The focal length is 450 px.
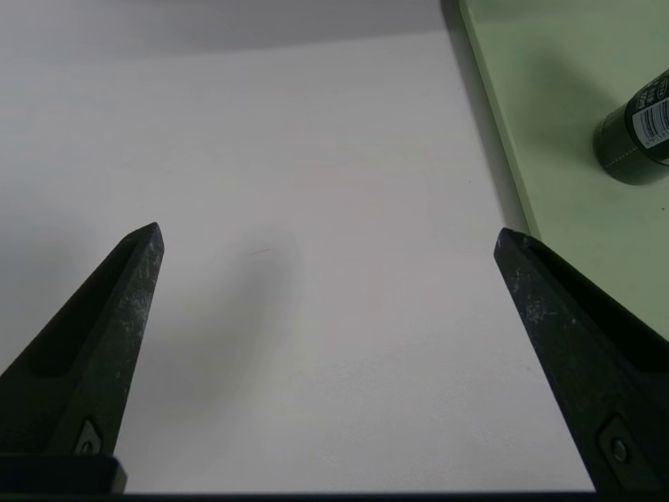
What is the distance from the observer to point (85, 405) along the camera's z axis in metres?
0.070

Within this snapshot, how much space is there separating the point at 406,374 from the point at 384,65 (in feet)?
0.605

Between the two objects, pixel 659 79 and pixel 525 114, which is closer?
pixel 659 79

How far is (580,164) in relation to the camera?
278 mm

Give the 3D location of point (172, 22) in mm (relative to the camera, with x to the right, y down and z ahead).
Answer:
(-101, -142, 270)

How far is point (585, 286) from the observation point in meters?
0.098

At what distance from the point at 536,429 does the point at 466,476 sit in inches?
1.71

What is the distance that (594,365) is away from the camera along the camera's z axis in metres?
0.085

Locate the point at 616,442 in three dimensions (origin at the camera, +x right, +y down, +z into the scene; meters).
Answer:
(0.048, 0.033, 0.081)

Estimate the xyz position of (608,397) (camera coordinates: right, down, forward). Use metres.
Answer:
(0.047, 0.025, 0.082)

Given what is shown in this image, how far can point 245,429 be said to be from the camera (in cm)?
21.2

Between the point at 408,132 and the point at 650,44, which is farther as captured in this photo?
the point at 650,44

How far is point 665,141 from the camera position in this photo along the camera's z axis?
239mm

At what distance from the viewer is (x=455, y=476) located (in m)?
0.220

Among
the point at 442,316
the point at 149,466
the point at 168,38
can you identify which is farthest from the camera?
the point at 168,38

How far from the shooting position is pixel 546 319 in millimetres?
102

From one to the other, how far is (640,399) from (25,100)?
302 mm

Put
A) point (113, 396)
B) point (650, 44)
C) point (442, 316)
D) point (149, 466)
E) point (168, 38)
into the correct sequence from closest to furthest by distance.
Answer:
point (113, 396), point (149, 466), point (442, 316), point (168, 38), point (650, 44)

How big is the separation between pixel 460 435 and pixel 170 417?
142mm

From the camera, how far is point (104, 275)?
9.3cm

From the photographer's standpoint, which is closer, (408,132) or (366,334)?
(366,334)

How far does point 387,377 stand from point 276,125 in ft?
0.501

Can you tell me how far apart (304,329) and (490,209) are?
126 mm
